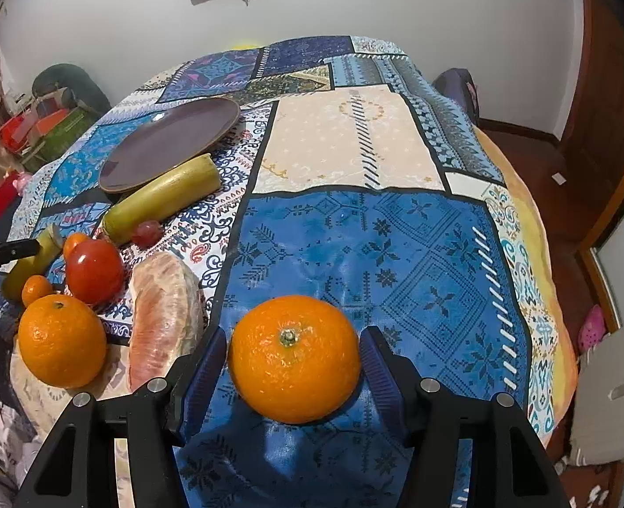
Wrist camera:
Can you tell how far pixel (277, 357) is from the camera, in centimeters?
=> The depth is 10.4 cm.
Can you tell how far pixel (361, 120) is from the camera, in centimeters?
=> The depth is 27.6 cm.
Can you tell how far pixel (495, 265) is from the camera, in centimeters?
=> The depth is 16.7 cm.
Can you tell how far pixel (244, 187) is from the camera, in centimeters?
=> The depth is 22.5 cm.
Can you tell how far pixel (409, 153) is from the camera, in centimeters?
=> The depth is 23.6 cm.
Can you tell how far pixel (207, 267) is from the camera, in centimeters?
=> The depth is 18.1 cm.
